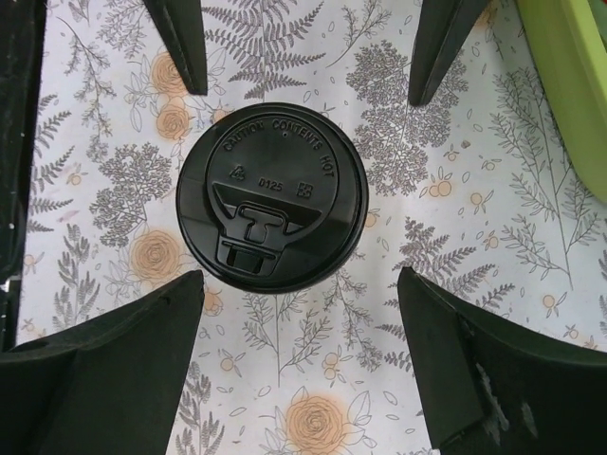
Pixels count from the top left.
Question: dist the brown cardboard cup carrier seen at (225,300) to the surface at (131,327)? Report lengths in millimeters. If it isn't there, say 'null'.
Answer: null

Question: i need the depth for the surface at (454,112)
Report lengths in millimeters.
Answer: 279 mm

Question: Estimate depth: the surface at (206,212). Report lengths in millimeters.
Answer: 164 mm

Question: Give the pixel coordinates of the lid. If it isn't there, say 'null'.
Answer: (272,209)

